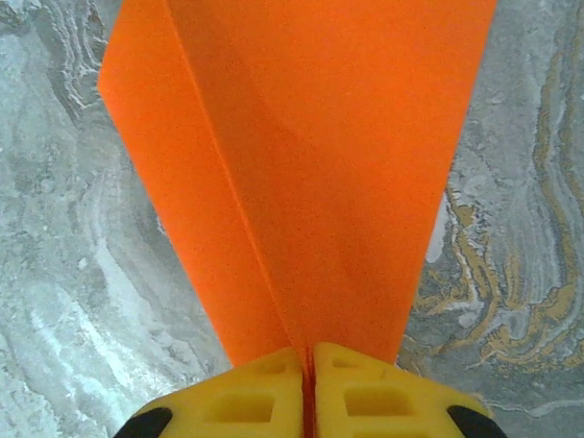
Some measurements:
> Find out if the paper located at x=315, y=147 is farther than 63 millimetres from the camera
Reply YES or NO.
YES
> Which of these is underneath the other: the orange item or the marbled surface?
Surface
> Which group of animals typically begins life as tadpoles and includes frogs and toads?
Amphibians
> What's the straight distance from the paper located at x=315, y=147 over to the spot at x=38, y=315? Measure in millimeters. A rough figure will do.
Estimated: 87 millimetres.
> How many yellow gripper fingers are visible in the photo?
Two fingers
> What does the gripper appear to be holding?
Paper
